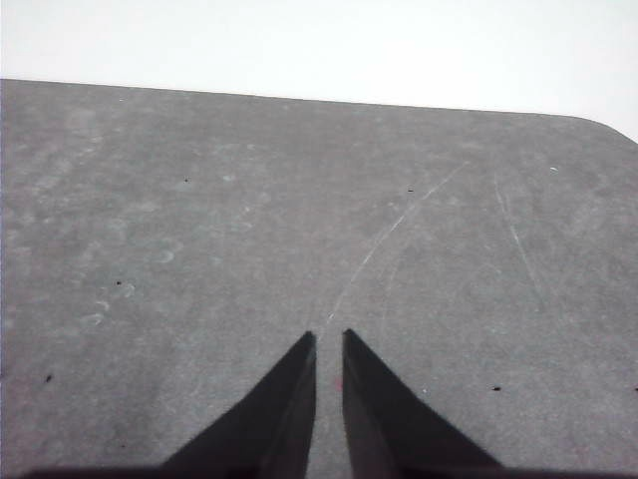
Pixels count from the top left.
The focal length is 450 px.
How far away from the viewer does the point at column 543, row 259 sit? Looks like 0.383 m.
Quick check: how far is the point at column 582, row 313 from the point at column 508, row 29? My estimate is 0.478 m.
Please verify whether the lens is less than 0.5 m from the point at column 582, row 313. Yes or no? yes
Farther one, the point at column 587, row 172 or the point at column 508, row 29? The point at column 508, row 29 is the more distant one.
Relative to the camera, is the point at column 110, row 326 nearer than the point at column 550, row 200? Yes or no? yes
